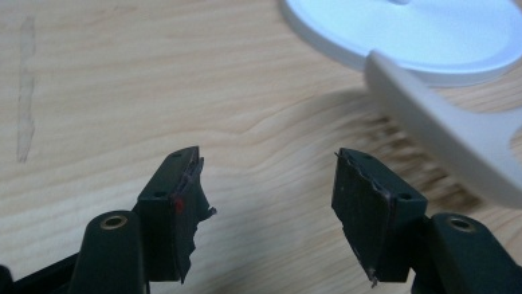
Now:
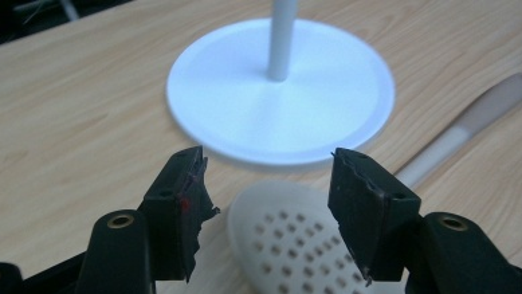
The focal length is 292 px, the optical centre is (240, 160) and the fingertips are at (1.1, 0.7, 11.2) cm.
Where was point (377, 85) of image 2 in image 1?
[510, 27]
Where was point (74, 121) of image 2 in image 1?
out of view
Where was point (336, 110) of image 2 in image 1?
[458, 39]
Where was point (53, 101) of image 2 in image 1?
out of view
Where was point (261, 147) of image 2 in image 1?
[376, 49]
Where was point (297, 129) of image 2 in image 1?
[414, 45]
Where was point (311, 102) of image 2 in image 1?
[433, 28]
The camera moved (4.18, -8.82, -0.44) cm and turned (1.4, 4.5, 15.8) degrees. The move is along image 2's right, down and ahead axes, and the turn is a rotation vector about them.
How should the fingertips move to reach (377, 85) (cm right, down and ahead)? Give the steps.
Same point in image 1: (510, 27)
Lens distortion: small
Without the rotation = (510, 27) rotated by (-1.4, -4.5, -15.8) degrees = (427, -17)
Shift in y = -17 − 85 = -102 px
Pixels from centre = -17 − 160 = -177 px
Depth = (focal length × move down − pixels from centre × move ahead) ÷ shift = (292 × (-8.82) − (-177) × (-0.44)) ÷ (-102) = (-2575.44 − 77.88) ÷ (-102) = -2653.32 ÷ (-102) = 26.0 cm
Right of the camera ≈ 12.4 cm
Down from the camera ≈ -6.8 cm
Offset = (right, down, depth) − fingertips = (12.4, -6.8, 26.0) − (1.1, 0.7, 11.2) = (11.3, -7.5, 14.8) cm
Would the fingertips close on that exact spot? no
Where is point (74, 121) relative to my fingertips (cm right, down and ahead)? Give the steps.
Same point in image 1: out of view, so can't triangulate
Depth ≈ 26.7 cm
Right of the camera = (x − centre x) × depth ÷ focal length = (74 − 240) × 26.7 ÷ 292 = -15.2 cm
Down from the camera = (y − centre y) × depth ÷ focal length = (121 − 160) × 26.7 ÷ 292 = -3.6 cm
Offset = (right, down, depth) − fingertips = (-15.2, -3.6, 26.7) − (1.1, 0.7, 11.2) = (-16.3, -4.3, 15.5) cm
Would the fingertips close on that exact spot? no
